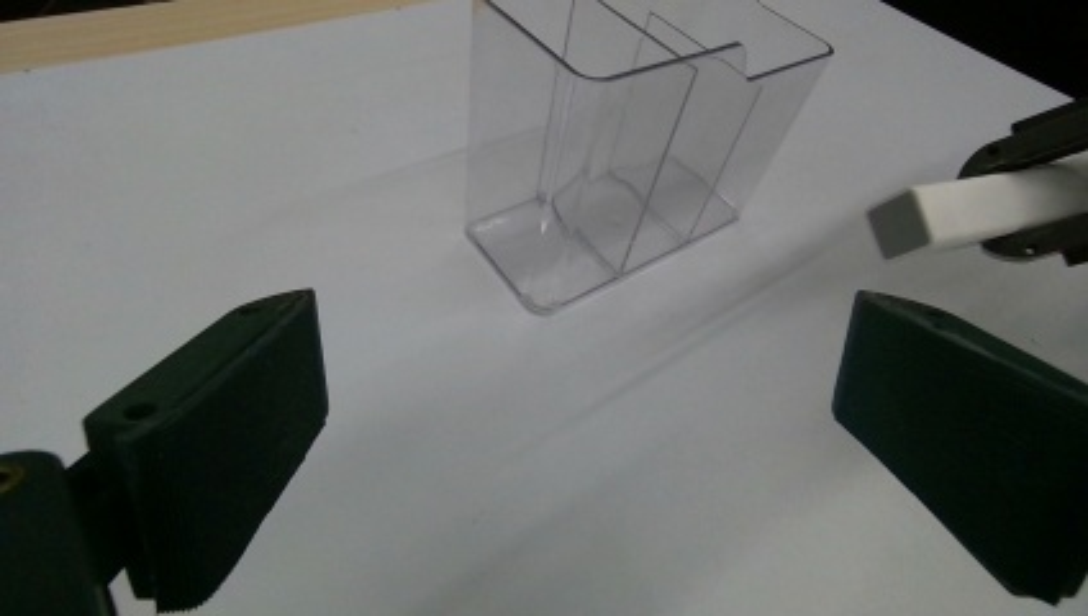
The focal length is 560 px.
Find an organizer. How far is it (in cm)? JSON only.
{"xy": [640, 96], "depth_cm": 15.8}
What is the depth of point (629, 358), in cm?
21.6
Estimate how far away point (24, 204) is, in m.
0.222
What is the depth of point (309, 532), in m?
0.162
